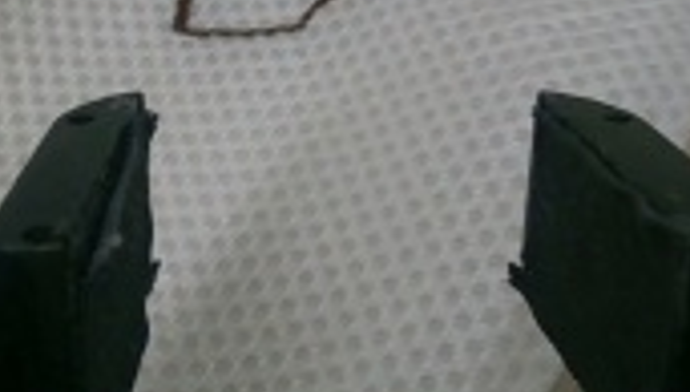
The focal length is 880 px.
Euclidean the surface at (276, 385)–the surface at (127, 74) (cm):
6.2
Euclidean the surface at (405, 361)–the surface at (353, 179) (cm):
3.3
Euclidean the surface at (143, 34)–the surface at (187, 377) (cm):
6.5
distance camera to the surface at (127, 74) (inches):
6.2
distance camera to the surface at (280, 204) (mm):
154
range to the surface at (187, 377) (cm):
13.9
